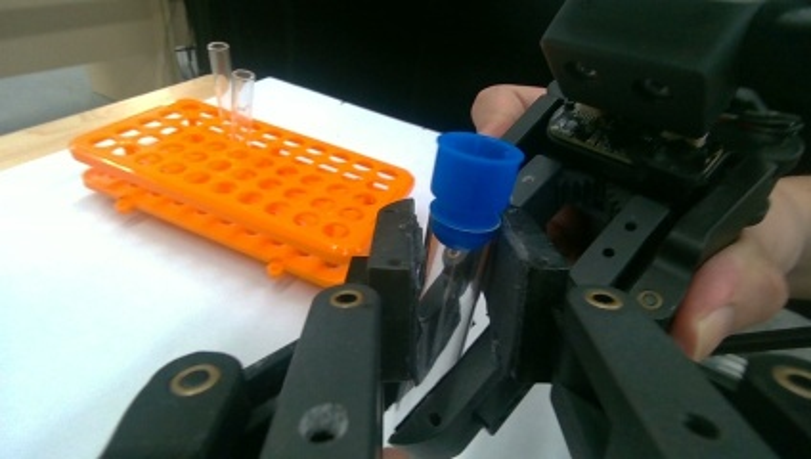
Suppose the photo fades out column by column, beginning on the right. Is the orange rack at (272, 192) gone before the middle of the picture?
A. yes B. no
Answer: B
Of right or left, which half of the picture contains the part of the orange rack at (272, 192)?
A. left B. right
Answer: A
